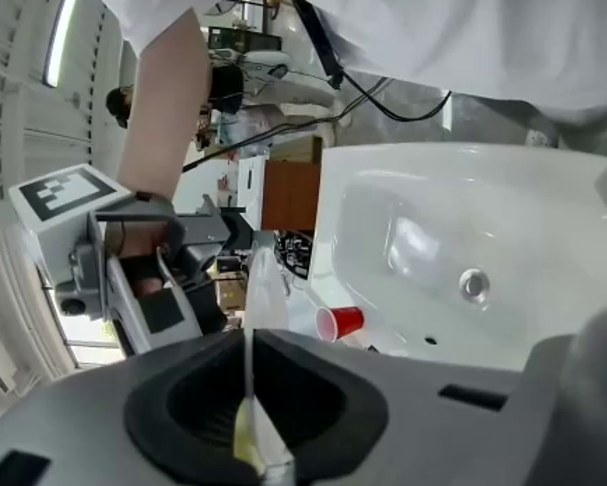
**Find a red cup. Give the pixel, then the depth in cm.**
(339,324), 39.2 cm

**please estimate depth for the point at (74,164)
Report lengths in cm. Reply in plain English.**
Its depth is about 166.8 cm.

